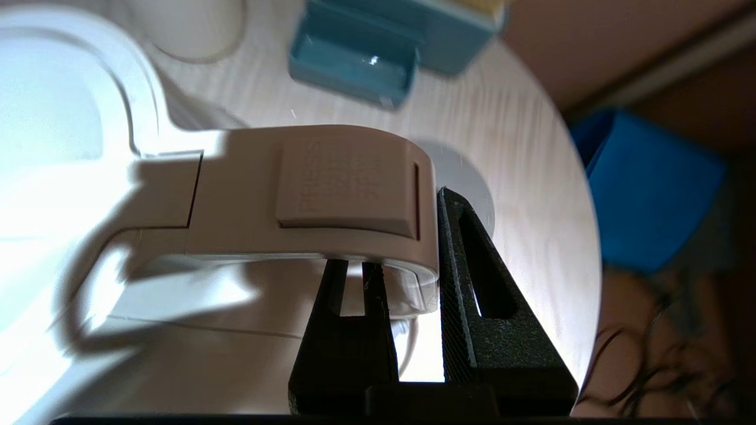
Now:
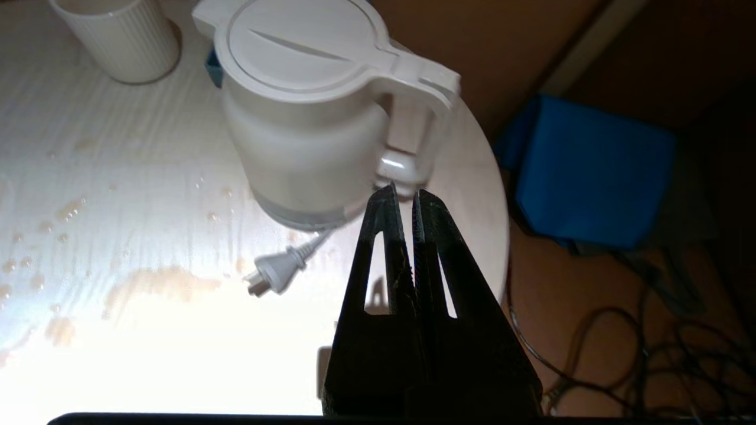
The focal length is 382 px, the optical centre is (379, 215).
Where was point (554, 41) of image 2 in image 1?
[643, 52]
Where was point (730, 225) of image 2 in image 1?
[749, 263]
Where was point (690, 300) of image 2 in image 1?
[692, 324]
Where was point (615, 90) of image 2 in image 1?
[682, 112]
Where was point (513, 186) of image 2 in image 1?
hidden
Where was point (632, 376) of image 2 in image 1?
[631, 392]
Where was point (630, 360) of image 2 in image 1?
[632, 378]
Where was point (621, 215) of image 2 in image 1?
[655, 241]
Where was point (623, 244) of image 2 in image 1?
[649, 268]
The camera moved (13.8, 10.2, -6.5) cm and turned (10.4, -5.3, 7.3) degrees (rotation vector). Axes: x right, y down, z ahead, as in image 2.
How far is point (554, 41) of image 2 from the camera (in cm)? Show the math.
Match in image 1: (643, 52)
Lens distortion: small
Corrected for the turn = (643, 52) rotated by (-10.4, 5.3, -7.3) degrees = (659, 87)
Parallax in x = 659 - 554 = 105 px
Pixels from centre = 659 - 379 = 280 px
Depth = (focal length × move right - pixels from centre × move ahead) / parallax = (382 × 13.8 - 280 × (-6.5)) / 105 = (5271.6 - (-1820)) / 105 = 7091.6 / 105 = 67.5 cm
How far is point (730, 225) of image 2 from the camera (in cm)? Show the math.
Match in image 1: (749, 263)
Lens distortion: small
Corrected for the turn = (749, 263) rotated by (-10.4, 5.3, -7.3) degrees = (846, 287)
Parallax in x = 846 - 730 = 116 px
Pixels from centre = 846 - 379 = 467 px
Depth = (focal length × move right - pixels from centre × move ahead) / parallax = (382 × 13.8 - 467 × (-6.5)) / 116 = (5271.6 - (-3035.5)) / 116 = 8307.1 / 116 = 71.6 cm
